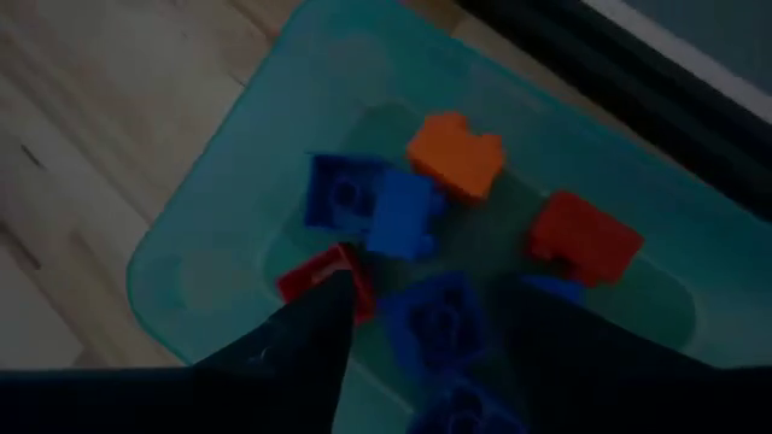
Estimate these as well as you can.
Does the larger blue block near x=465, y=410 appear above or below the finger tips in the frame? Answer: Below
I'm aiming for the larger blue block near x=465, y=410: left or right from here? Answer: Right
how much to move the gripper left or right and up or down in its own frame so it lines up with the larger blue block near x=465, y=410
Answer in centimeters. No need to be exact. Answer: Right: 2cm and down: 6cm
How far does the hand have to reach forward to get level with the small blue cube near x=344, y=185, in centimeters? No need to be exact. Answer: Around 5cm
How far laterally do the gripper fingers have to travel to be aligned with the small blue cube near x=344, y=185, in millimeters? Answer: Left: 28mm
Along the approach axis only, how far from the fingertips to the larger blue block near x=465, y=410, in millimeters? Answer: Around 13mm
